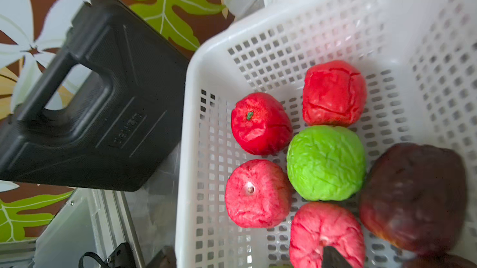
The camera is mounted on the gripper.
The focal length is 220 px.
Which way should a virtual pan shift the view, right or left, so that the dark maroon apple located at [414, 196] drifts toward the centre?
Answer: Right.
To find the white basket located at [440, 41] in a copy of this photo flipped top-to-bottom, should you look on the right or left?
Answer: Right.
